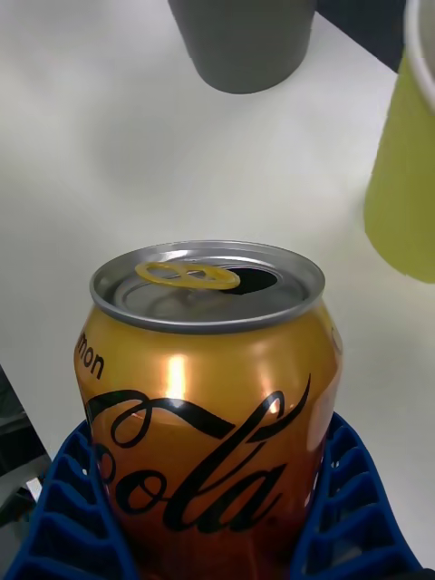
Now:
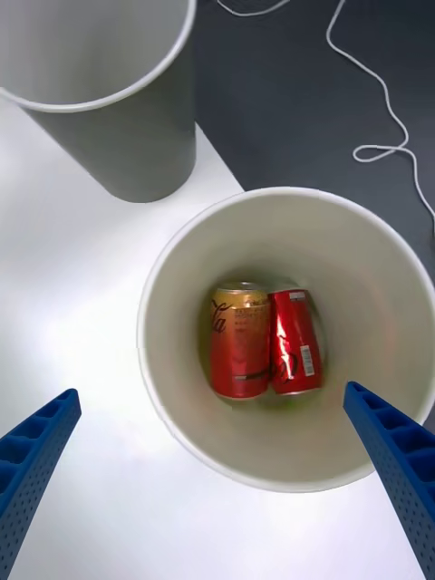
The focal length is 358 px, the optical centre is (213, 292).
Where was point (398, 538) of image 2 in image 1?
out of view
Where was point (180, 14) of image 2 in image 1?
out of view
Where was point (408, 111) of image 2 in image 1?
out of view
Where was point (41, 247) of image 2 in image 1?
[148, 162]
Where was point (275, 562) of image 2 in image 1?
out of view
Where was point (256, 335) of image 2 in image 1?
out of view
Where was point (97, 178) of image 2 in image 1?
[211, 60]
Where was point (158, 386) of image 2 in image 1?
out of view
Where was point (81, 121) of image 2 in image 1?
out of view
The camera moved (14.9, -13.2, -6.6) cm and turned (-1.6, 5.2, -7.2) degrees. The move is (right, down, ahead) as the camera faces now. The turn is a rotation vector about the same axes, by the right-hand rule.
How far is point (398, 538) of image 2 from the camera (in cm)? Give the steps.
Match in image 1: out of view, so can't triangulate
Estimated depth ≈ 43.0 cm
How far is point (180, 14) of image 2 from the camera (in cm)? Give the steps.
Match in image 1: out of view, so can't triangulate
Estimated depth ≈ 35.0 cm
